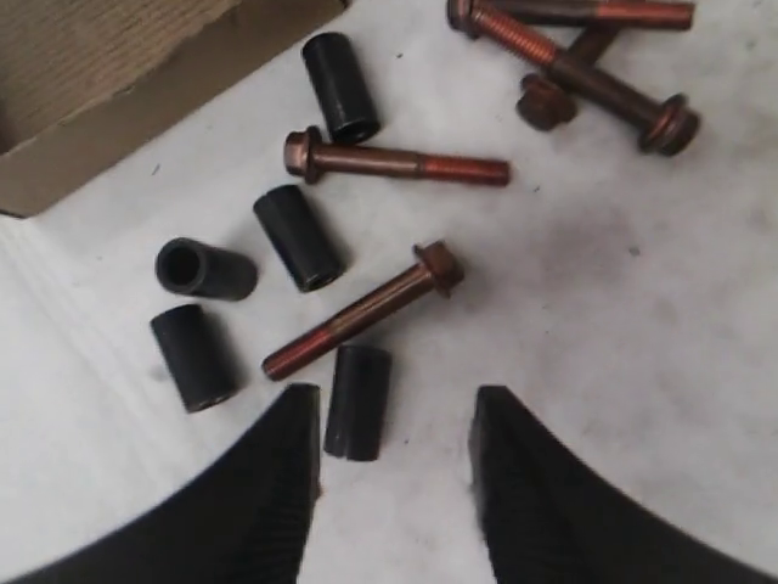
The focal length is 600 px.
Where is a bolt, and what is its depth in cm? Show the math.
Pixel: (365, 304)
Opposite edges: (280, 349), (455, 256)
Span in pixels = sqrt((455 - 280)^2 + (349 - 256)^2) = 198 px
True span: about 6.6 cm
Distance = focal length * true span / span in pixels = 600 * 6.6 / 198 = 20.0 cm
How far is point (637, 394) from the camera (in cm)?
19.0
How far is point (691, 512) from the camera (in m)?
0.182
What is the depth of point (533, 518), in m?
0.081
